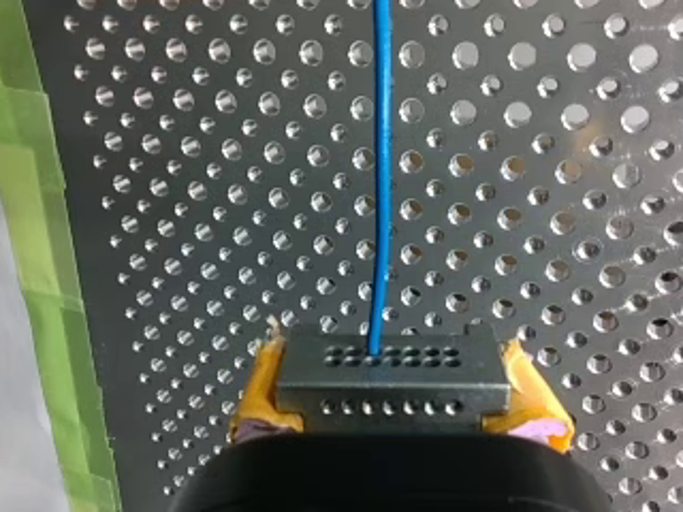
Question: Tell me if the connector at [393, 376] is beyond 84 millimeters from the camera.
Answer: Yes.

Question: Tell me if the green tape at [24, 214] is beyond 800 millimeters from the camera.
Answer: No.

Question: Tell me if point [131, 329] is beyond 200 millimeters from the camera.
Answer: Yes.

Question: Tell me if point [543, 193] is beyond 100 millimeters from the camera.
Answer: Yes.

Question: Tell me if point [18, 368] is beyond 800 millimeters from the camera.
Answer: No.

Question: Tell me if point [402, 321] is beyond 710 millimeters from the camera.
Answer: No.

